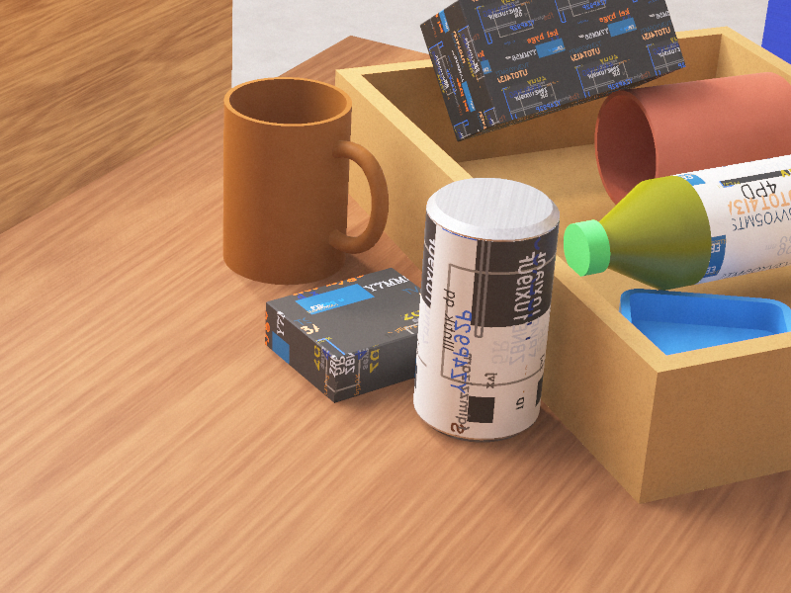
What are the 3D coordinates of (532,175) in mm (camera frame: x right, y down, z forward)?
(92, -81, 1195)

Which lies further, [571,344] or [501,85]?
[501,85]

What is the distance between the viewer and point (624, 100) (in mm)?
1140

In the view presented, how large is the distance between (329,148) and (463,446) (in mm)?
208

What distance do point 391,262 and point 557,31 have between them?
17.2cm

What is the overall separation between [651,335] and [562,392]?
0.333 feet

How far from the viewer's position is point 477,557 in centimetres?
82.3

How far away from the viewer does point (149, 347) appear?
976 millimetres

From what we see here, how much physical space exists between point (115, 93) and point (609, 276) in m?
0.474

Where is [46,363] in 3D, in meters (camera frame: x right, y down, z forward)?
(-0.187, 0.036, 0.956)

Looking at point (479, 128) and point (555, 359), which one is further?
point (479, 128)

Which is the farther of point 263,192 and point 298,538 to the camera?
point 263,192

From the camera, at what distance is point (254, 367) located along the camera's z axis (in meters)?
0.963

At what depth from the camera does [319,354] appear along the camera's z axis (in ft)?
3.065

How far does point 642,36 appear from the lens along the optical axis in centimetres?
109.0

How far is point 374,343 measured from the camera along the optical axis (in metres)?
0.936

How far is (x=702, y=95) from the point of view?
111.5 cm
